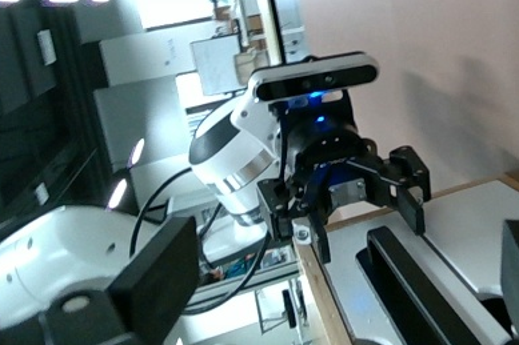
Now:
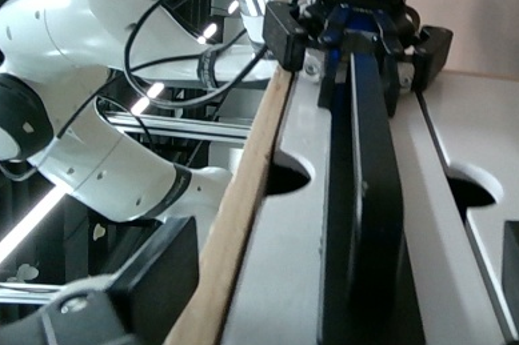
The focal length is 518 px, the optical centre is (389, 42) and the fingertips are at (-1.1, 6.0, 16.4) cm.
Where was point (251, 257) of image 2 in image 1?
out of view
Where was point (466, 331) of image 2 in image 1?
out of view
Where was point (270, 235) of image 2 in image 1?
out of view
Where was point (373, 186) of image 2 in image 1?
out of view
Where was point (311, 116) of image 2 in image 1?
[356, 293]
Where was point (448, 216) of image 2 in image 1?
[499, 335]
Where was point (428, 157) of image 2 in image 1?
[457, 288]
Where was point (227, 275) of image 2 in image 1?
out of view
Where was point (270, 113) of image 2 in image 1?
[327, 307]
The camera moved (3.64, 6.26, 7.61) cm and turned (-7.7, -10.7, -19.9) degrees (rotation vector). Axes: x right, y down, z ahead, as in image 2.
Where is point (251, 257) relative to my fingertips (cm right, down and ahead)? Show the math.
Match in image 1: out of view, so can't triangulate
Depth: about 16.9 cm
Right of the camera = (x - centre x) * depth / focal length = (251 - 389) * 16.9 / 518 = -4.5 cm
Down from the camera = (y - centre y) * depth / focal length = (257 - 42) * 16.9 / 518 = 7.0 cm
From the fingertips = (right, down, depth) - fingertips = (-4.5, 7.0, 16.9) - (-1.1, 6.0, 16.4) = (-3.4, 1.0, 0.5) cm
If I closed now, would that point be between the fingertips? maybe
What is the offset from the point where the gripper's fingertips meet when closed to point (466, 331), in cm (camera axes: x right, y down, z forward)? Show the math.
Match in image 1: out of view, so can't triangulate
Depth: about 15.0 cm
Right of the camera = (x - centre x) * depth / focal length = (466 - 389) * 15.0 / 518 = 2.2 cm
Down from the camera = (y - centre y) * depth / focal length = (331 - 42) * 15.0 / 518 = 8.4 cm
From the fingertips = (right, down, depth) - fingertips = (2.2, 8.4, 15.0) - (-1.1, 6.0, 16.4) = (3.3, 2.4, -1.4) cm
If I closed now, would that point be between the fingertips? no
